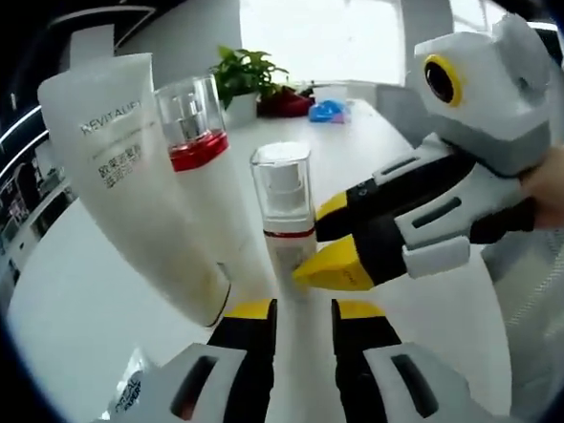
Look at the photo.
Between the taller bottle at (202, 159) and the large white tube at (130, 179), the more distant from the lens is the taller bottle.
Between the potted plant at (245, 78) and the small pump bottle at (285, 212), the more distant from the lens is the potted plant.
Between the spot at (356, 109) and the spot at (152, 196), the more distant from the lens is the spot at (356, 109).
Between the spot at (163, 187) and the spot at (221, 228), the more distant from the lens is the spot at (221, 228).
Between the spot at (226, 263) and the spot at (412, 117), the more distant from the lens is the spot at (412, 117).
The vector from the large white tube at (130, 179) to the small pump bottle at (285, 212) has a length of 3 inches.
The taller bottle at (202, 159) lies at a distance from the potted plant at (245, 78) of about 28 inches.
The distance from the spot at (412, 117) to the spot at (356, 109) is 22 inches.
